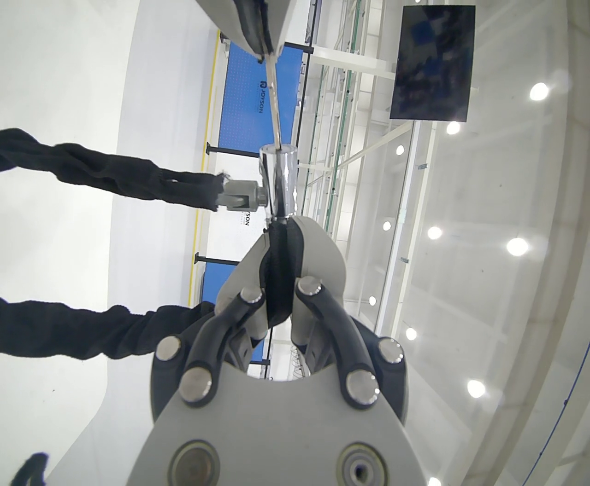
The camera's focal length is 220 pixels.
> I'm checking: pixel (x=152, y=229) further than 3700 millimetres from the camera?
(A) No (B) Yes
A
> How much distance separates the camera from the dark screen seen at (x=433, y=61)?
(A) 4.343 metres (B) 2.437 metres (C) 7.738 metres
B
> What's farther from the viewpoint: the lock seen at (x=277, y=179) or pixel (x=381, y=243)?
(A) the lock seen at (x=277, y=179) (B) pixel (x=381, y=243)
B
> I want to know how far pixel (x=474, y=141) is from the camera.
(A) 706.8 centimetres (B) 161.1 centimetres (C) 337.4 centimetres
C
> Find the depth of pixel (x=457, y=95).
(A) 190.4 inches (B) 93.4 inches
B
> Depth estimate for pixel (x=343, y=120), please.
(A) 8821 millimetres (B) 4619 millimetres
B
